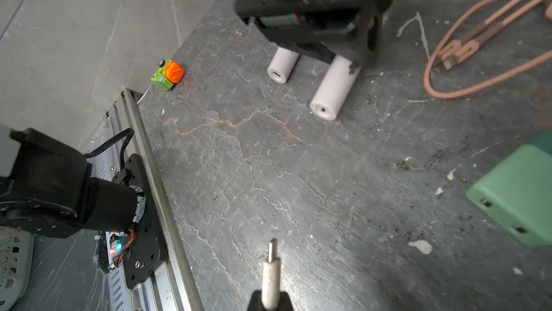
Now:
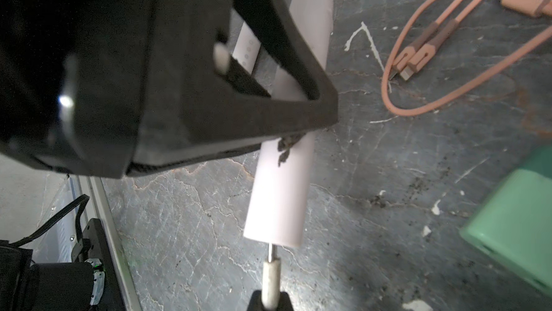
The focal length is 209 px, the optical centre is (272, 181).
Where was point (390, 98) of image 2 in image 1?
[431, 82]
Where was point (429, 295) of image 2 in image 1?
[432, 237]
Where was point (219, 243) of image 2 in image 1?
[255, 185]
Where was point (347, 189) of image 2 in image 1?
[378, 153]
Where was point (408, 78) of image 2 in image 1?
[449, 67]
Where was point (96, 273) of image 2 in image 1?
[139, 197]
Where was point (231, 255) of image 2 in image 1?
[266, 195]
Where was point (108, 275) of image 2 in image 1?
[148, 202]
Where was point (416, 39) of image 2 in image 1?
[464, 34]
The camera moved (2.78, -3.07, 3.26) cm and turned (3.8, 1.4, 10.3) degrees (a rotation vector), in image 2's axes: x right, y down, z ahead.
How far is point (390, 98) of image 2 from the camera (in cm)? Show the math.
Match in image 1: (431, 82)
Lens distortion: small, but non-square pixels can throw off triangulation
Depth by eye ~ 14.4 cm
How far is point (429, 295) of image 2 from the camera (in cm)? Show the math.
Match in image 1: (432, 237)
Lens distortion: small, but non-square pixels can throw off triangulation
Depth by eye ~ 10.9 cm
